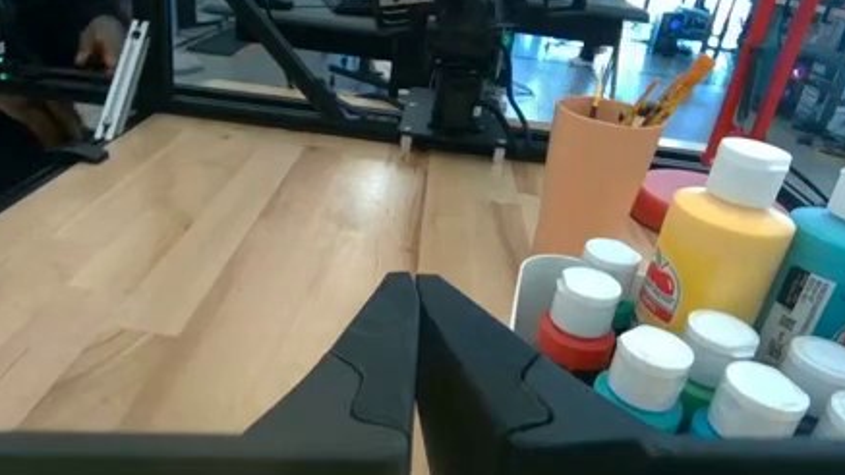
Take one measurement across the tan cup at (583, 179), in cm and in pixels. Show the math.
Real size ≈ 6.5 cm
Opposite edges: (546, 171), (636, 192)
Size in pixels = √((636 - 546)² + (192 - 171)²) = 92 px
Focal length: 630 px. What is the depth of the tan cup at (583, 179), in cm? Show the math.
Depth = focal length · real size / size in pixels = 630 · 6.5 / 92 = 44.5 cm
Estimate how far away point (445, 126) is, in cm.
72.9
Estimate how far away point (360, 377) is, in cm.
6.9
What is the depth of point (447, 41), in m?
0.677
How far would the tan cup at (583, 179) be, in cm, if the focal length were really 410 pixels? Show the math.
Depth = focal length · real size / size in pixels = 410 · 6.5 / 92 = 29.0 cm
